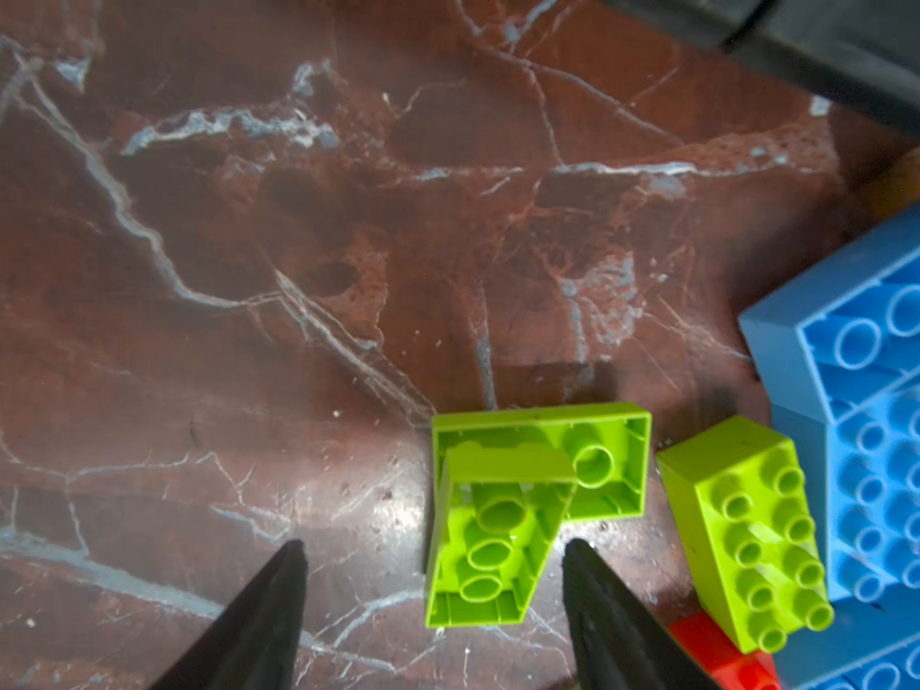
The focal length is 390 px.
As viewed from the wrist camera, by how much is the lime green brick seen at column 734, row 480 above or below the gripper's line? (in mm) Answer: up by 3 mm
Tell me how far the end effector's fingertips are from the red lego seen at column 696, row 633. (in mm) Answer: 117 mm
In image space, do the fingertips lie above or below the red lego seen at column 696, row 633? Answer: above
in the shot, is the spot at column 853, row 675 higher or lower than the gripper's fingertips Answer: lower
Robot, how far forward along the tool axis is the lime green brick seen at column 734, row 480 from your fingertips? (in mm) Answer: 22 mm
